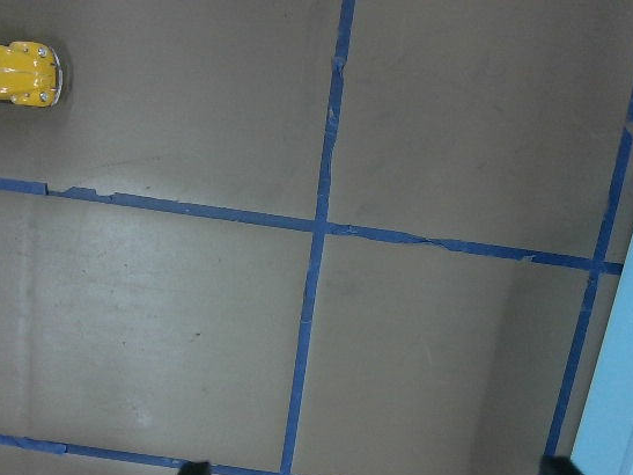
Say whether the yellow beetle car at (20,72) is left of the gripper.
yes
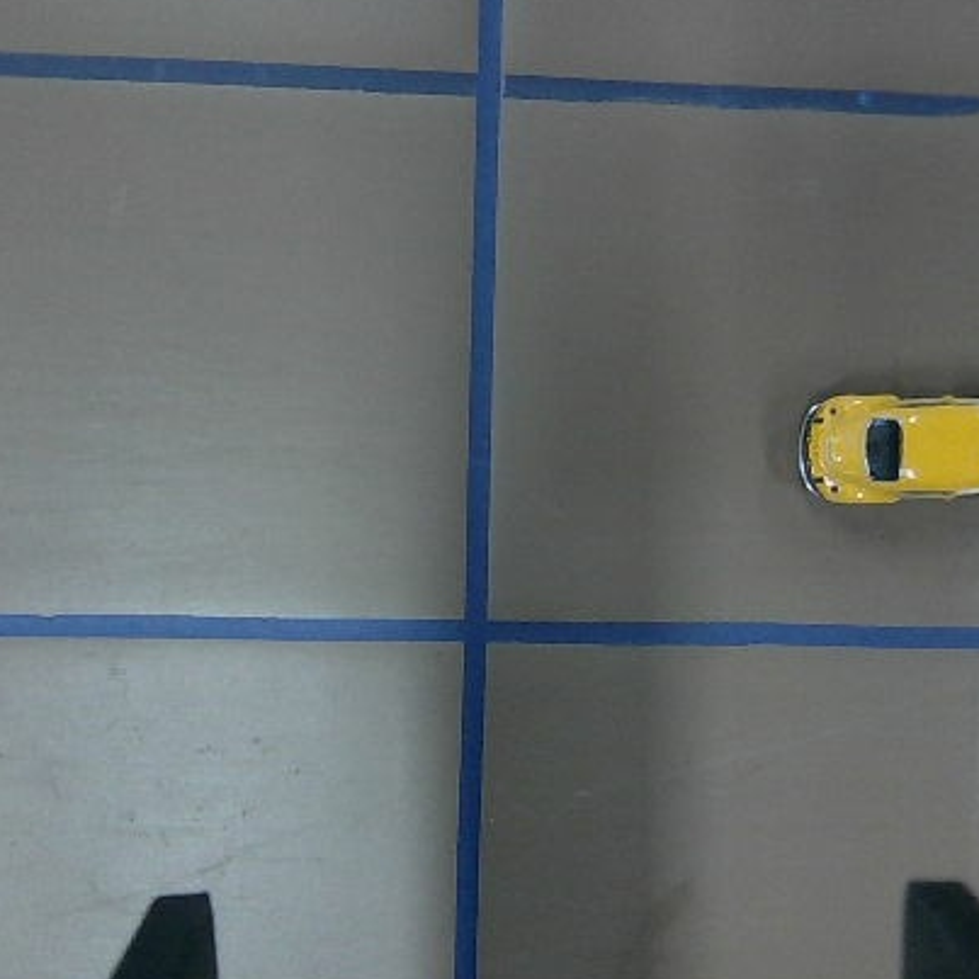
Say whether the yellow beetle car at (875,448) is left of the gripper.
no
